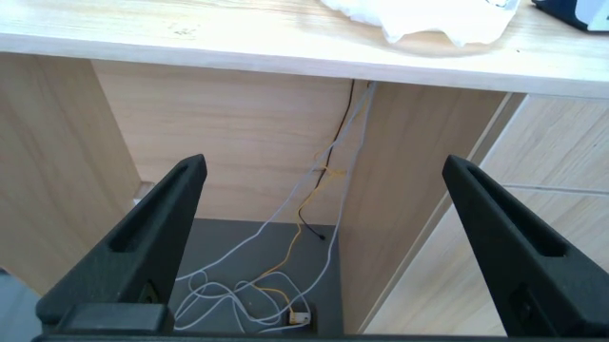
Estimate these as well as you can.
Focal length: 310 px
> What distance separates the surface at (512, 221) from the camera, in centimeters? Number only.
10.0
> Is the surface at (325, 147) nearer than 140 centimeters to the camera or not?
Yes
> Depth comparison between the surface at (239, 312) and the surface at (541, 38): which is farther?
surface at (239, 312)
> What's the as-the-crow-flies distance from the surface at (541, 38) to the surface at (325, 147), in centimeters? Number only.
71.1
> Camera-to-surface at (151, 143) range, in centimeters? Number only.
106.5
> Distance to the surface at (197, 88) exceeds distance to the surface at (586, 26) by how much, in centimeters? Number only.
52.1
